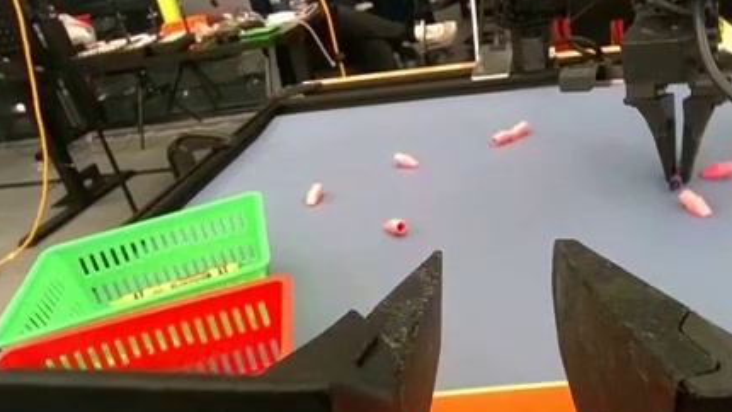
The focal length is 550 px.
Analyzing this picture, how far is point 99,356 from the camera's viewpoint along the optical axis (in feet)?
1.065

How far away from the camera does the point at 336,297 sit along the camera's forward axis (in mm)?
390

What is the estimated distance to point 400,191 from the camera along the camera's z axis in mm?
514

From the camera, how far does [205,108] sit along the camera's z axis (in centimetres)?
373.9

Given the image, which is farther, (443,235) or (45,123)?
(45,123)

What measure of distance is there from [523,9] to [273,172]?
357 mm

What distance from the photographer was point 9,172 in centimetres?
374.0

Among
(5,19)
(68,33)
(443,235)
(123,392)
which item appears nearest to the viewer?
(123,392)

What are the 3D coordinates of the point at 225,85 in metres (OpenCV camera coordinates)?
(-0.890, -0.777, 3.651)

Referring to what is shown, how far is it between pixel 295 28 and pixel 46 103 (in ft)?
3.642

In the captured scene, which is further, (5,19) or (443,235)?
(5,19)

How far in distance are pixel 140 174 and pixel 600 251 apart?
3.227 meters

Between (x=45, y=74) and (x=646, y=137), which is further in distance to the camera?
(x=45, y=74)

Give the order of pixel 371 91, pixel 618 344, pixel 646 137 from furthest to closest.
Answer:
pixel 371 91 → pixel 646 137 → pixel 618 344

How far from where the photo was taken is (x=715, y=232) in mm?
355

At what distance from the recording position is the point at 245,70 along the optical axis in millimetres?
3579

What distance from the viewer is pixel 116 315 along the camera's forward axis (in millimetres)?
325

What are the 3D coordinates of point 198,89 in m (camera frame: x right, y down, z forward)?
(-1.070, -0.760, 3.692)

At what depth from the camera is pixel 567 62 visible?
2.313ft

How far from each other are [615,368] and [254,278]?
0.285 metres

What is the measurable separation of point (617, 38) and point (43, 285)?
93.6 cm

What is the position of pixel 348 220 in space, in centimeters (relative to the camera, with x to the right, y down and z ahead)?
(-1.4, 1.2, 48.5)

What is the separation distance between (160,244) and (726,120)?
20.56 inches
